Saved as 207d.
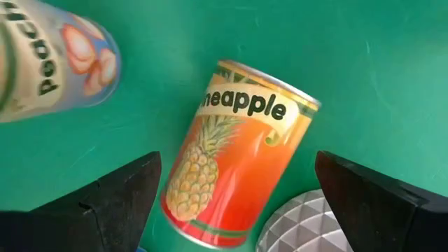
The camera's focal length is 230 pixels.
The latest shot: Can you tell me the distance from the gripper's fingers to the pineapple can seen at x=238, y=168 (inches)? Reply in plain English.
Measured at the fingertips, my distance to the pineapple can seen at x=238, y=168 is 0.2 inches.
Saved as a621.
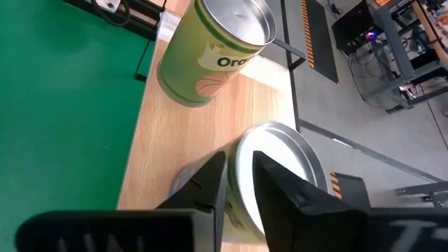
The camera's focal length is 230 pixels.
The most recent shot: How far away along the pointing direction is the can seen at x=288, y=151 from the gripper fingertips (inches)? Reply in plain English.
Looking down the gripper's axis, the fingertips are behind the can seen at x=288, y=151 by 1.0 inches.
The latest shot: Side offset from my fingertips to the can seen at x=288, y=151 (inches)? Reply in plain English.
I need to move sideways to line up with the can seen at x=288, y=151, and the move is 1.2 inches to the right.
